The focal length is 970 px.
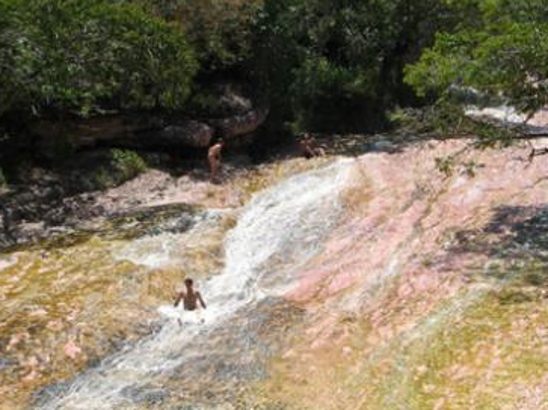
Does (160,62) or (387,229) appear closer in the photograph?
(387,229)

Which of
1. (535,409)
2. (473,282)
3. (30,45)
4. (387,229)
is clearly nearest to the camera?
(535,409)

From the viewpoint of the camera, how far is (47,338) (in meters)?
22.6

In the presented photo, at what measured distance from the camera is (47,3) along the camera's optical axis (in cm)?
3285

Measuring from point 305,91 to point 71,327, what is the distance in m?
22.0

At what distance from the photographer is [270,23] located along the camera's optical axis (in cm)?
4159

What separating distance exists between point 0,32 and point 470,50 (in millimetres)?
15926

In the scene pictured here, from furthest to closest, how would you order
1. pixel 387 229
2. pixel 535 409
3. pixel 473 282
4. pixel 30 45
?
pixel 30 45
pixel 387 229
pixel 473 282
pixel 535 409

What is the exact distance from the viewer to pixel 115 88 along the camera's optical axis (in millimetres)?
34887

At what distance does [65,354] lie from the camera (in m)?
22.0

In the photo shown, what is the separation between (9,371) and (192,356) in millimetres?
4089

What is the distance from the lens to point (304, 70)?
4272 centimetres

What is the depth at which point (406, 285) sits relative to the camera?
23477mm

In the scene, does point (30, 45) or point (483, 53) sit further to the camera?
point (30, 45)

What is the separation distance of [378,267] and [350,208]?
4829mm

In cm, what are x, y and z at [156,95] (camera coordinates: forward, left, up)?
(3754, 458, 425)

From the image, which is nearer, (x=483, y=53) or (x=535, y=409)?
(x=535, y=409)

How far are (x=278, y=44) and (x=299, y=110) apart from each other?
10.2ft

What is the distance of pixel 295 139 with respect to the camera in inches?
1657

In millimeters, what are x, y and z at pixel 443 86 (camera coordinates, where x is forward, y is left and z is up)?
(27561, -4783, 3352)

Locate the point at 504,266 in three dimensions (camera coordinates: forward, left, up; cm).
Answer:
(2359, -560, -149)

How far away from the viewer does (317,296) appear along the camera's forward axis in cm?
2398

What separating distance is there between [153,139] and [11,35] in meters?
7.91
